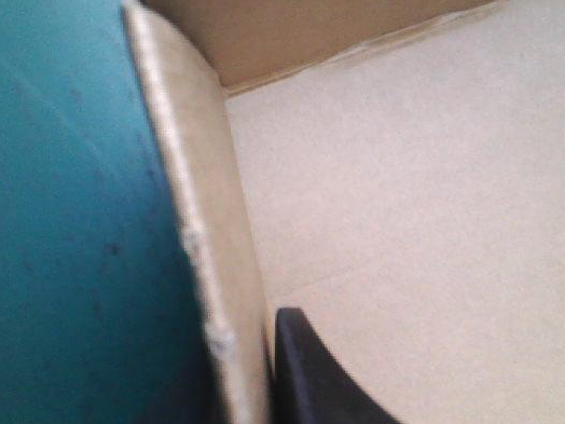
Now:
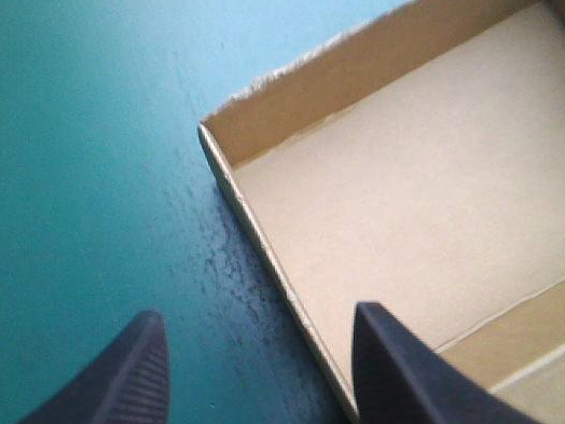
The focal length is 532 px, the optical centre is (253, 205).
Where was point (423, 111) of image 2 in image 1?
out of view
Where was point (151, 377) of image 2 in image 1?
on the gripper
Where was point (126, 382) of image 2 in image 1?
on the gripper
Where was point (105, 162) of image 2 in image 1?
out of view
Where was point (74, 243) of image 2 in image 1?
out of view
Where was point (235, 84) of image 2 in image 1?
out of view
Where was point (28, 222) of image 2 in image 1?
out of view
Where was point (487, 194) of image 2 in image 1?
out of view
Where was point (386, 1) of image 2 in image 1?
out of view
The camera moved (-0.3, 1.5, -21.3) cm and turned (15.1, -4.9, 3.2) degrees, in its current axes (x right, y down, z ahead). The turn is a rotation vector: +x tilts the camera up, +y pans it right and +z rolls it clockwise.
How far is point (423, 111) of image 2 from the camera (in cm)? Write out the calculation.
In image 1: out of view, so can't triangulate
Depth by eye ≈ 39.3 cm
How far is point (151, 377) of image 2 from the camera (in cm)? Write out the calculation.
In image 1: it moves with the camera, so can't triangulate
Depth by eye ≈ 10.1 cm
